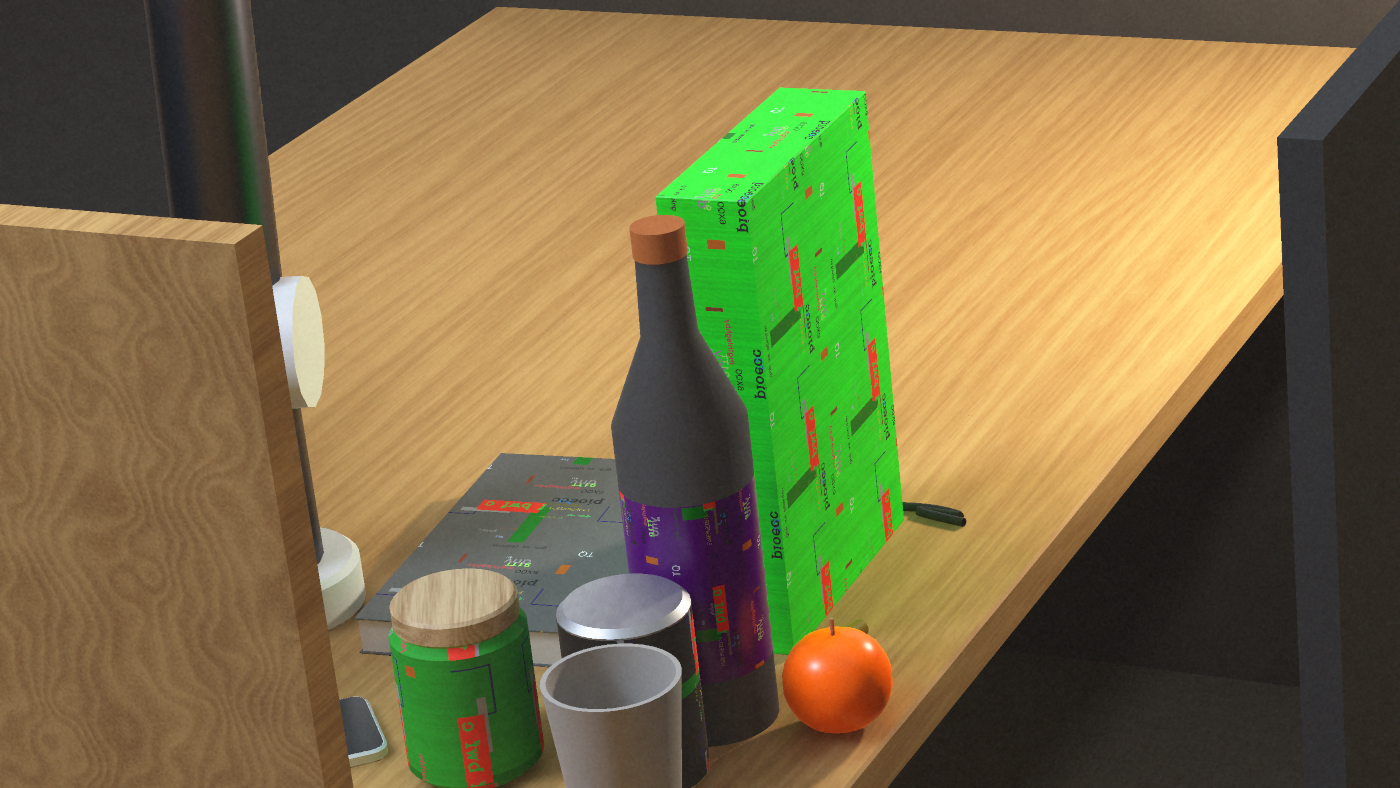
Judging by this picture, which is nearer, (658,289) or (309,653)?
(309,653)

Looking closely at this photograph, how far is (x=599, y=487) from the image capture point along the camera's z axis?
7.568ft

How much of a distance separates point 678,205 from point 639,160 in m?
0.92

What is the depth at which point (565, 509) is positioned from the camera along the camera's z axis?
7.485 ft

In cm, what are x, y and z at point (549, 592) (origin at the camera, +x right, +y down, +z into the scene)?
(-9.1, 12.0, 217.5)

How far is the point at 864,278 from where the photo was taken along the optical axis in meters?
2.18

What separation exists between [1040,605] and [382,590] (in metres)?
1.28

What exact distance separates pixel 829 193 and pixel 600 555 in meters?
0.28

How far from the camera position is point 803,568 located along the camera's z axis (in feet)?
6.96

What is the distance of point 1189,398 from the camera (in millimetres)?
2443

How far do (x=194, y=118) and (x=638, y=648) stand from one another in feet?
1.45

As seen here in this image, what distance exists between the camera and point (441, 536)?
2264 mm

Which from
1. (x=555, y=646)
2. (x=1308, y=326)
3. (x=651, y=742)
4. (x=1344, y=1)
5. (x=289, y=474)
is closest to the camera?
(x=289, y=474)

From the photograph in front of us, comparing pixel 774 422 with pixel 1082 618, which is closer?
pixel 774 422

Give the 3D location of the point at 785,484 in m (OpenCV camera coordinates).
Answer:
(0.049, 0.052, 2.087)

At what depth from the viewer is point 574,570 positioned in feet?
7.22

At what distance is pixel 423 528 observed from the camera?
2335 mm

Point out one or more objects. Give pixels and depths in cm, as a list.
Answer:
- jar (465, 679): 197.7 cm
- box (800, 337): 209.1 cm
